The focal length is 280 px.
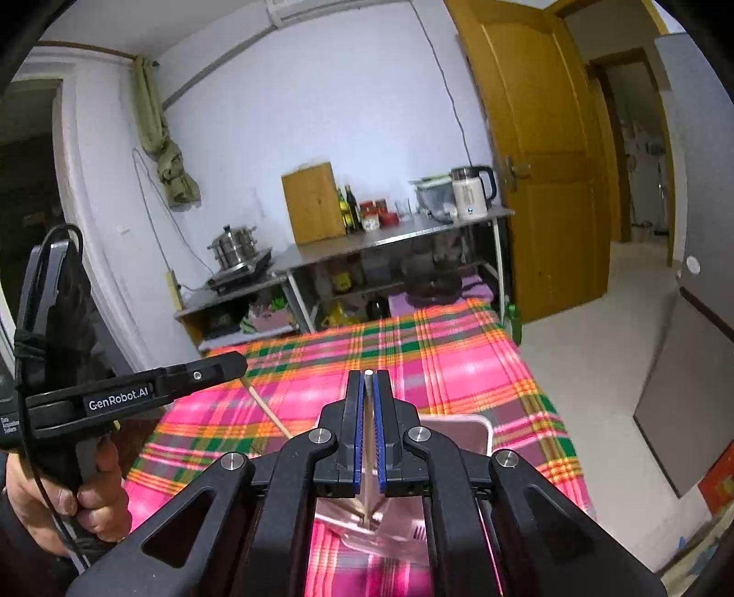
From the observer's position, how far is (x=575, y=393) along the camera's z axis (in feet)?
3.24

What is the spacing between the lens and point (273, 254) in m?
1.68

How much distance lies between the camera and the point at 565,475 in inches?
8.19

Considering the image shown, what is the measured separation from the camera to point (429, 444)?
0.07 meters

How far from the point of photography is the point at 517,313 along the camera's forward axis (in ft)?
4.37

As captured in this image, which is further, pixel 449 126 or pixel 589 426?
pixel 449 126

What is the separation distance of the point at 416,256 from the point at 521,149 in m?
0.85

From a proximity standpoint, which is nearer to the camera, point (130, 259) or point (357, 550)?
point (357, 550)

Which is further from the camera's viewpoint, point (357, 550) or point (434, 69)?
point (434, 69)

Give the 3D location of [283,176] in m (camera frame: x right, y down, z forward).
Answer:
(-0.471, -0.774, 1.484)

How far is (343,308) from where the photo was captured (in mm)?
1734

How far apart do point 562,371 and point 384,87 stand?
1.80m

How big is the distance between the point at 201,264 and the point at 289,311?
31.95 inches

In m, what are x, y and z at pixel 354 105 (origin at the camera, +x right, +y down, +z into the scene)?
(-0.053, -1.156, 1.313)

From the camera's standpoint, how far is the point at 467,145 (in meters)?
1.39

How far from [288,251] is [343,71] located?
3.763 feet

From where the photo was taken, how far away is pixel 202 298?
139.3cm

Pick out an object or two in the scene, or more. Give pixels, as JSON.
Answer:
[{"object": "metal chopstick", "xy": [368, 436]}]
